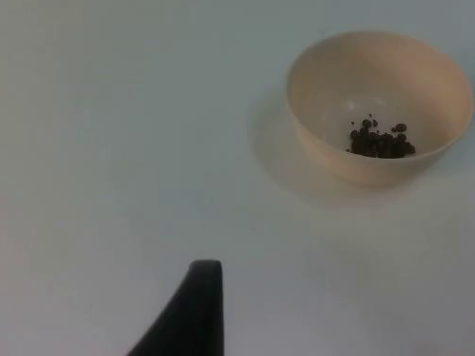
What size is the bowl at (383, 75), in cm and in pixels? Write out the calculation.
Real size ≈ 14.4 cm
Edge pixels: (295, 129), (467, 80)
Size in pixels = sqrt((467 - 295)^2 + (129 - 80)^2) = 179 px
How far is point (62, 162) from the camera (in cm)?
51.1
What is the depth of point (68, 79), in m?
0.581
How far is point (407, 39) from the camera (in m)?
0.497
